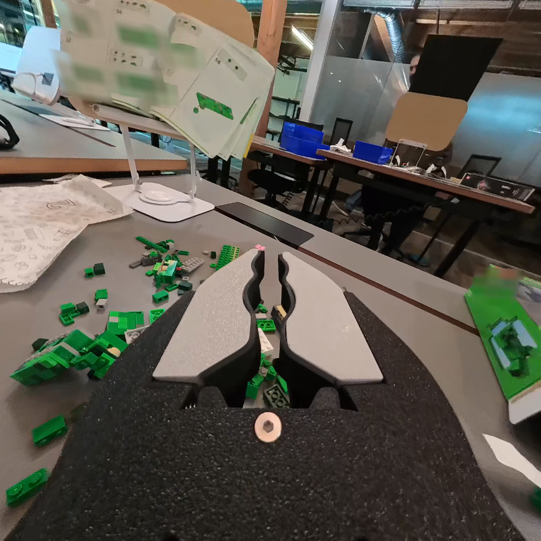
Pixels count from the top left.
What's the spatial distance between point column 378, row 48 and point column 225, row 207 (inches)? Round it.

154 in or so.

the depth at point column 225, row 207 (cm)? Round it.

Depth: 61 cm.

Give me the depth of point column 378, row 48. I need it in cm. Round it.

Looks like 296 cm.

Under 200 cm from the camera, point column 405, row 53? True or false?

false

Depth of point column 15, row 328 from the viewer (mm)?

Point column 15, row 328 sits about 218 mm away.

